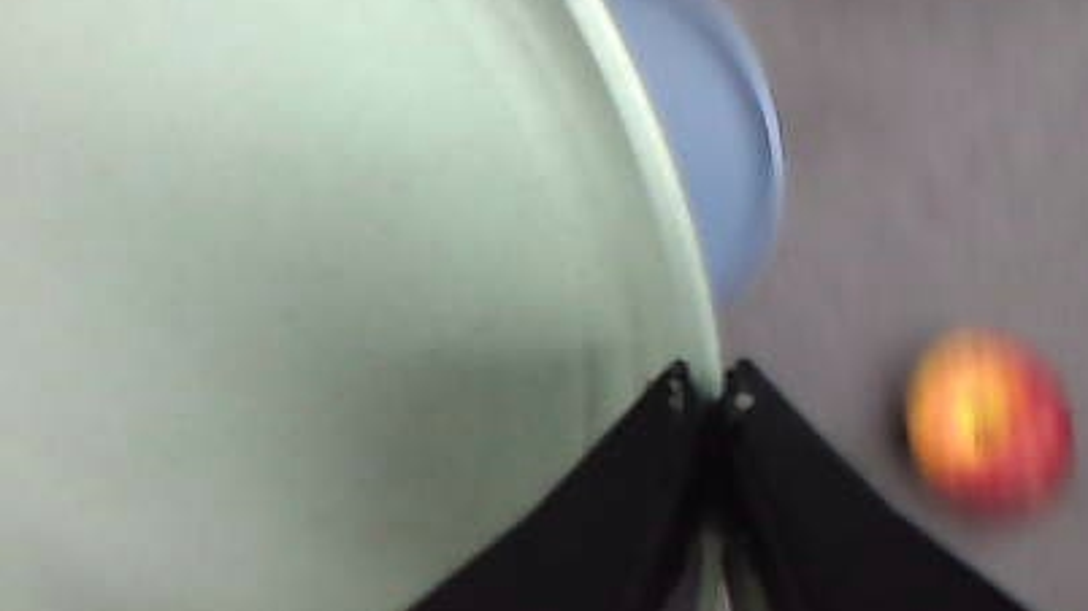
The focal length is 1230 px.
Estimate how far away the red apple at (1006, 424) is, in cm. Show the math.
True size ≈ 7.2 cm
Edges: (905, 424), (1073, 424)
Size in the image = 1073 − 905 = 168 px
Distance = focal length × true size ÷ size in the image = 1230 × 7.2 ÷ 168 = 52.7 cm
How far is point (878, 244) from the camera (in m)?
0.65
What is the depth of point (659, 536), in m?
0.10
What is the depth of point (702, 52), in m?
0.57
